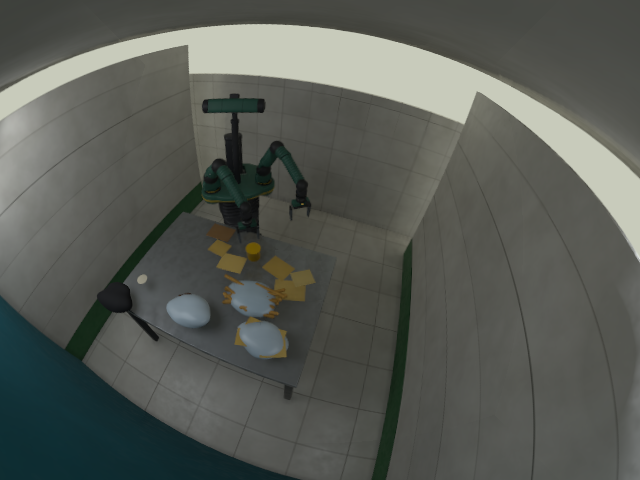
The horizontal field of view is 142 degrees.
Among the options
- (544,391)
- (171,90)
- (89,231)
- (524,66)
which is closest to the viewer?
(524,66)

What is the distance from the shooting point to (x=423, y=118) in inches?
86.62

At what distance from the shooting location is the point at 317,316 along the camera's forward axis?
5.001 ft

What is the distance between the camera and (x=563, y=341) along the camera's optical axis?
491 mm

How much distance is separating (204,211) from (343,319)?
7.075 ft

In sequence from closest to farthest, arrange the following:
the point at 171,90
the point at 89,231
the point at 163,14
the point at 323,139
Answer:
the point at 163,14, the point at 89,231, the point at 171,90, the point at 323,139

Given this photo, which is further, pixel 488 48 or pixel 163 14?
pixel 163 14

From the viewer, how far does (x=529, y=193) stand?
86.1cm

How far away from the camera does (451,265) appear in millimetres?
1568

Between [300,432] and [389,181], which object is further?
[389,181]

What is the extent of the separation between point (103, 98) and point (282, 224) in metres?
2.350

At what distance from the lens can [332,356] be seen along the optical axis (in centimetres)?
204.8

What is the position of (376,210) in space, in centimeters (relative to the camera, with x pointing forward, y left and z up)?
(311.3, -69.4, 36.3)

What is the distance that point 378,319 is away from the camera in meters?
2.354

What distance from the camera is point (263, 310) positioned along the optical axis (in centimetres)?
139.4

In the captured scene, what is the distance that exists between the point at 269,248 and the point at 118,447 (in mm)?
1550

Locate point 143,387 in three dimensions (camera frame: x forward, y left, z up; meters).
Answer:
(1.540, 1.458, -1.218)

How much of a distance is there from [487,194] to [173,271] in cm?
206.7

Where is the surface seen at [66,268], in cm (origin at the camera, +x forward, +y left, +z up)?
(131.7, 197.9, -22.3)

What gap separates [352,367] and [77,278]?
2456 millimetres

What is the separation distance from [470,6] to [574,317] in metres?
0.850

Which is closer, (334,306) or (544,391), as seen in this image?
(544,391)

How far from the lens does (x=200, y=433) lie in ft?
4.640
